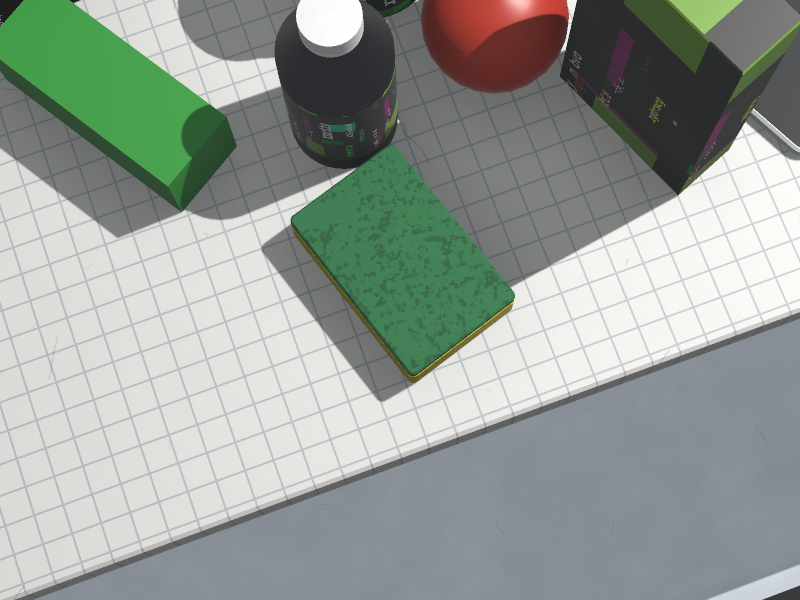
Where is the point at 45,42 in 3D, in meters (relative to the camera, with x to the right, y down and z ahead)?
(-0.181, -0.131, 0.803)

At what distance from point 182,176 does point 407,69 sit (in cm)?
13.9

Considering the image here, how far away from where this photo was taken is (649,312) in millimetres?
813

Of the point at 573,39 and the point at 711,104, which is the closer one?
the point at 711,104

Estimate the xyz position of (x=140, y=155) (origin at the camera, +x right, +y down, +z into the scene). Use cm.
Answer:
(-13.0, -7.2, 78.8)

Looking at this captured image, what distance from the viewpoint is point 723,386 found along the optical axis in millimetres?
1741

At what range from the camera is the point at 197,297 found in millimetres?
818

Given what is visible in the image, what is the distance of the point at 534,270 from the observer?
2.687 ft

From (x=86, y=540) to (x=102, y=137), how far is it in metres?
0.20

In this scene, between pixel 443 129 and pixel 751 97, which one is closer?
pixel 751 97

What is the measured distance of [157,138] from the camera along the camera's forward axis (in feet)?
2.59

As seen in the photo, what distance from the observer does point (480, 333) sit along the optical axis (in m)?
0.81

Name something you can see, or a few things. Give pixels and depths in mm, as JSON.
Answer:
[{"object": "sponge", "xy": [402, 263], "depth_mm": 794}]

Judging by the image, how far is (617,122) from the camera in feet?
2.69

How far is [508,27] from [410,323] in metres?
0.15

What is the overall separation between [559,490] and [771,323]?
92.2 centimetres

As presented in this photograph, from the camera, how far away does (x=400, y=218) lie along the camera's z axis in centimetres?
79.9

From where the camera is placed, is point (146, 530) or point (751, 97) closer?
point (751, 97)
